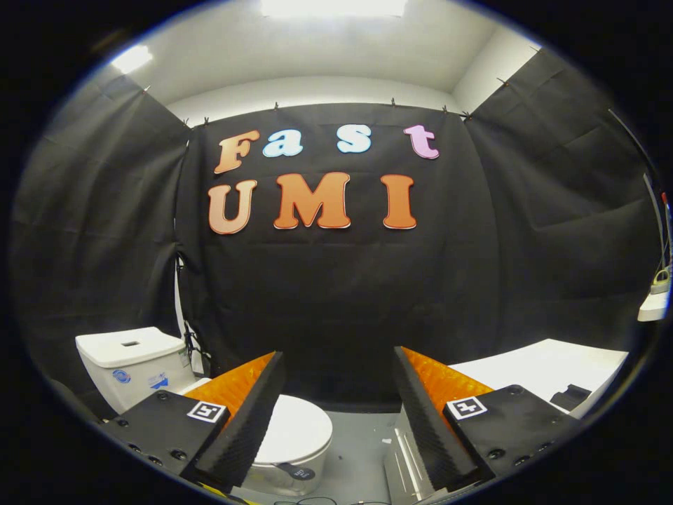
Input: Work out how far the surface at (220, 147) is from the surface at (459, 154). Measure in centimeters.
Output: 161.0 cm
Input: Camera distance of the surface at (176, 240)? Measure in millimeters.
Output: 1319 mm
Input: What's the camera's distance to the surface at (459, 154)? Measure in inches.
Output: 46.3 in
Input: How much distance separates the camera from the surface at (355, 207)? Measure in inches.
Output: 46.7 in
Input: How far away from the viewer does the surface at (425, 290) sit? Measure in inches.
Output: 44.5 in
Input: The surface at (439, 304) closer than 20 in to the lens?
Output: No
